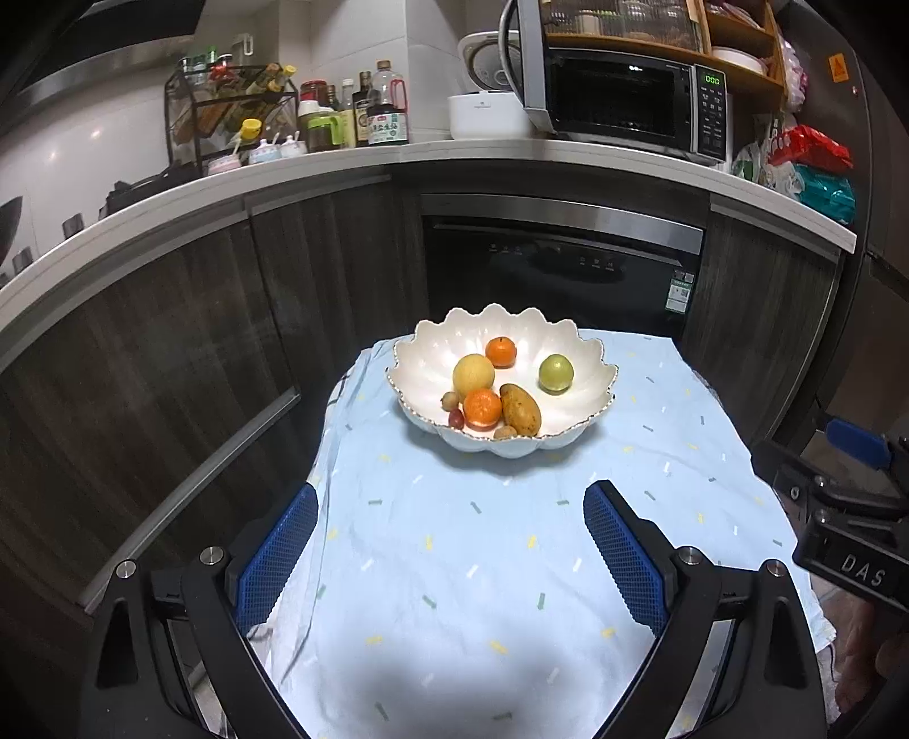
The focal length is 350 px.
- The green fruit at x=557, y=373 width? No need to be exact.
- 5 centimetres
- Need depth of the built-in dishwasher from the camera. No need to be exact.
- 61 centimetres
